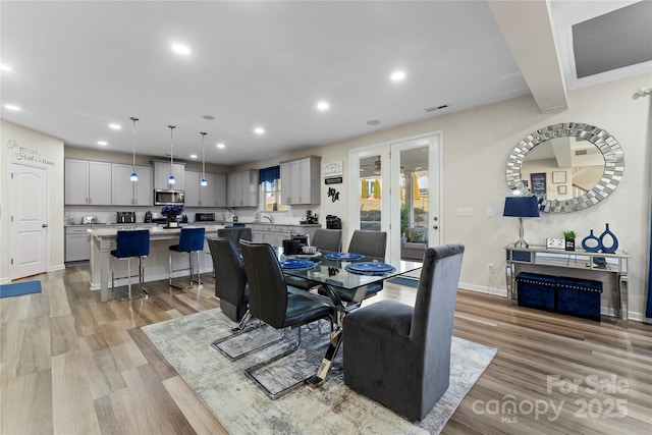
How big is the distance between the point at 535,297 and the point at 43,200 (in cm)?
810

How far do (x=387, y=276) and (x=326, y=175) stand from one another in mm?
4313

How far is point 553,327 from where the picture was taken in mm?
2818

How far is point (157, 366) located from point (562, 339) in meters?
3.45

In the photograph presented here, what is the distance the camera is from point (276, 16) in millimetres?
2168

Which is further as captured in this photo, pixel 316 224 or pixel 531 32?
pixel 316 224

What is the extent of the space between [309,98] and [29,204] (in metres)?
5.40

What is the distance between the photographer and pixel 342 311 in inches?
85.4

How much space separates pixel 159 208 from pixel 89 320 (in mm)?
5072

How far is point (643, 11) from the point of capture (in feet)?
7.22

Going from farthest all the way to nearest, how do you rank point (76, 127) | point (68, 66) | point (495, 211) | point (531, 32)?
point (76, 127) → point (495, 211) → point (68, 66) → point (531, 32)

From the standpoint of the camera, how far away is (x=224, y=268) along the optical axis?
8.89 ft

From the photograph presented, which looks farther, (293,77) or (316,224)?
(316,224)

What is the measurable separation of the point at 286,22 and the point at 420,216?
3.40 m

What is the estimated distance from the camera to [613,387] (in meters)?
1.89

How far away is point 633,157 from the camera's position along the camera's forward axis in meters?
2.97

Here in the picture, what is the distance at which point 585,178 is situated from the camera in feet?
10.6

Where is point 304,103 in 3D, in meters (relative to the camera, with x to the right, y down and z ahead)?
(-0.30, -1.55, 3.86)

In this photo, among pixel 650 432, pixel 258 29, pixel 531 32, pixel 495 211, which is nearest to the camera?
pixel 650 432

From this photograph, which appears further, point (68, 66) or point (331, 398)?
point (68, 66)

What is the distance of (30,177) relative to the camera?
5.05 m

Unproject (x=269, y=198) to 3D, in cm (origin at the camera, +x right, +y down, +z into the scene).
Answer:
(-157, -54, 784)

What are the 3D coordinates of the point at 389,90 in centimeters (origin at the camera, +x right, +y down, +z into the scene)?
(77, -155, 343)
